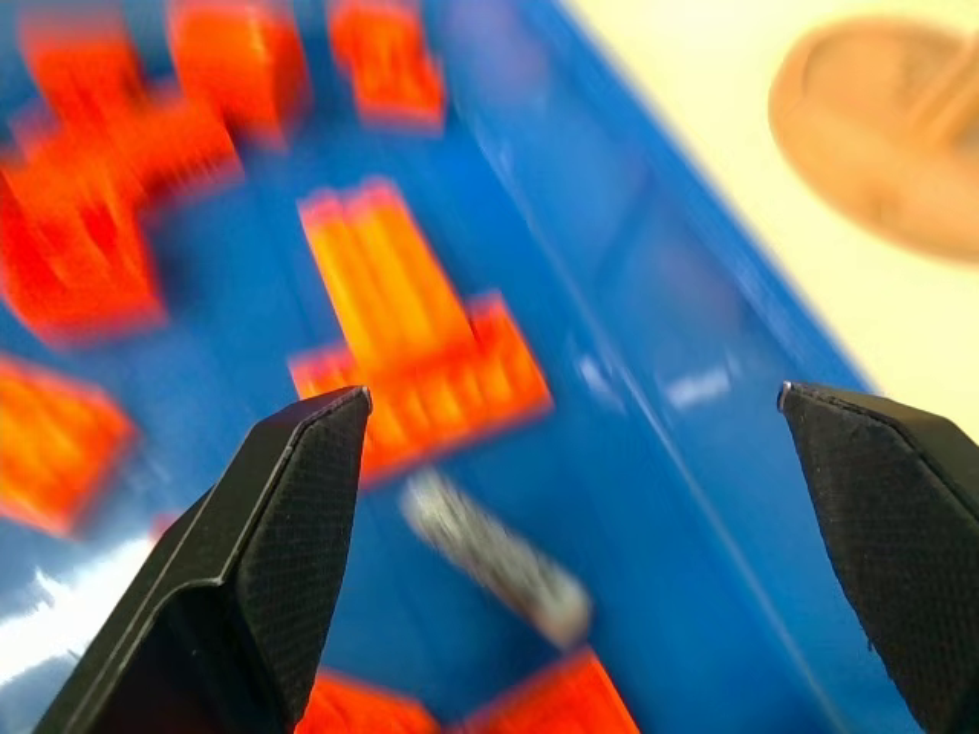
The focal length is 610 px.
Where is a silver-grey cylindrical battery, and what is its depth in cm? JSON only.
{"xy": [505, 565], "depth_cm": 14.3}
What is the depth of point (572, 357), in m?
0.18
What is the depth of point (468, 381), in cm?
16.7
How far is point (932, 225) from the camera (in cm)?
23.0
